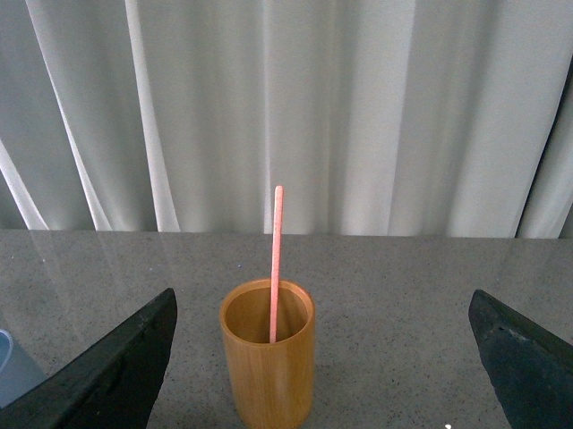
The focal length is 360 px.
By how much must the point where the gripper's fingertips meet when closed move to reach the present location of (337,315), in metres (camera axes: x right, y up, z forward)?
(0.062, -0.108, 0.383)

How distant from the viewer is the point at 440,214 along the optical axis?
657 mm

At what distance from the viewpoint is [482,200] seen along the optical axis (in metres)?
0.62

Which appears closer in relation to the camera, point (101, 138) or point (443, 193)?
point (101, 138)

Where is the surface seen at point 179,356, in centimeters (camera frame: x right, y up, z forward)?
(-13.0, -16.7, 43.0)

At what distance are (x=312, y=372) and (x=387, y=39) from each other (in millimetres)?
437

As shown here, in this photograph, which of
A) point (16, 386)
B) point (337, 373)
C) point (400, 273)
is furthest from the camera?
point (400, 273)

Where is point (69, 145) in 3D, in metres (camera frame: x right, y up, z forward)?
(-0.379, 0.129, 0.616)

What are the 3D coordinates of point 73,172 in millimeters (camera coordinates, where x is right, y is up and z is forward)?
(-389, 86, 646)

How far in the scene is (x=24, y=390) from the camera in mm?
274

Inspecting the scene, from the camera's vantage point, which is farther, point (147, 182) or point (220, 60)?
point (147, 182)

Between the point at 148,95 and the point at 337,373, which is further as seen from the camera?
the point at 148,95

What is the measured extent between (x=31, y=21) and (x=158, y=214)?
1.095ft

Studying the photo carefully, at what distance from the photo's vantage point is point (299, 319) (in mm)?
339

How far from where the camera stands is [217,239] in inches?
26.15

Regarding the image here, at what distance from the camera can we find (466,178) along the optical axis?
609 mm

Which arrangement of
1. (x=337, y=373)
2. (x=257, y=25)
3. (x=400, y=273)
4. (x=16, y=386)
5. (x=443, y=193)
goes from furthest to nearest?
(x=443, y=193) → (x=400, y=273) → (x=257, y=25) → (x=337, y=373) → (x=16, y=386)

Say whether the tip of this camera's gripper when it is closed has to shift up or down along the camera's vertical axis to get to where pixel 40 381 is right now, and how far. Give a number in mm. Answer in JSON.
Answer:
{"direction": "down", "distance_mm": 112}

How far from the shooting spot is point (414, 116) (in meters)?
0.54

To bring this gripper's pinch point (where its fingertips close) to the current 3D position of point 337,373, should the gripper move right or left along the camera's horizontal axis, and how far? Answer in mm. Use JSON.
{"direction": "right", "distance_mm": 50}

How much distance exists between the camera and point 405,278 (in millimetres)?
551

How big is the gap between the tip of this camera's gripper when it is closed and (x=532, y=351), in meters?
0.05

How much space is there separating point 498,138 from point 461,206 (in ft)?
0.43

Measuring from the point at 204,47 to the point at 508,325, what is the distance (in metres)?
0.55

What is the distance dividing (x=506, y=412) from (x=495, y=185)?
0.61 meters

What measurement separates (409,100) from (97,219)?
0.59 metres

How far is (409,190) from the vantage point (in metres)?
0.61
